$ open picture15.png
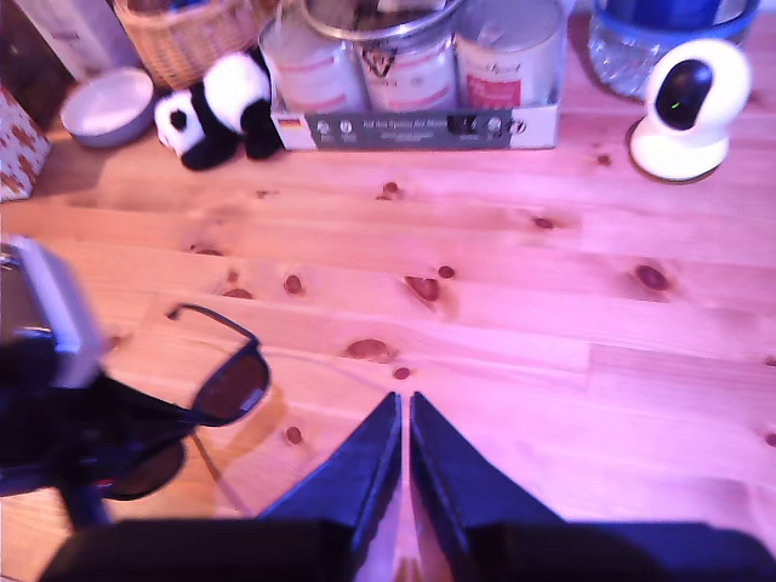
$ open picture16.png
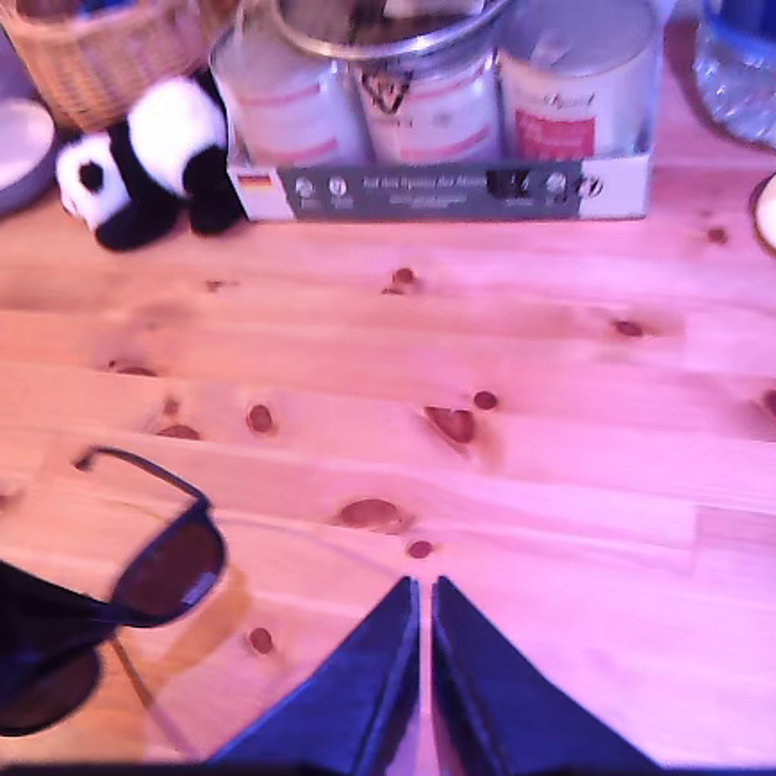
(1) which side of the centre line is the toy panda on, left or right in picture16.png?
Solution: left
